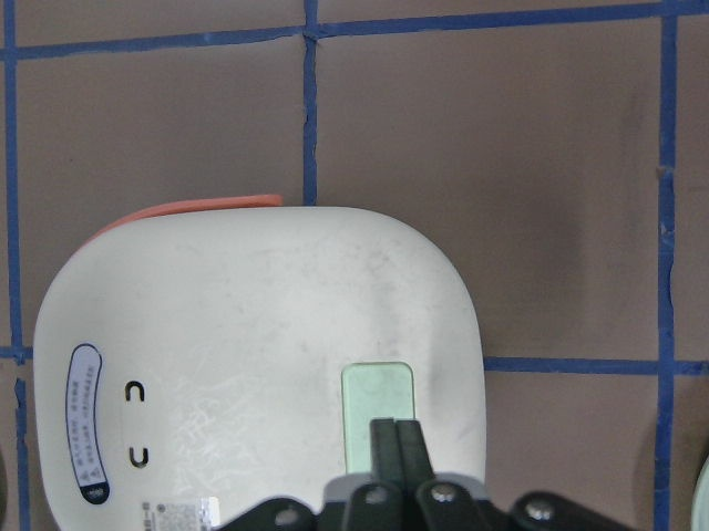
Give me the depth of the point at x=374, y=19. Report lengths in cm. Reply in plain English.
Looking through the camera, the point at x=374, y=19 is about 36.9 cm away.
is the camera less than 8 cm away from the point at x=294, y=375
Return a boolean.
false
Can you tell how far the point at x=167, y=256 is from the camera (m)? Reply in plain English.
From where the picture was taken, the point at x=167, y=256 is about 0.197 m away.
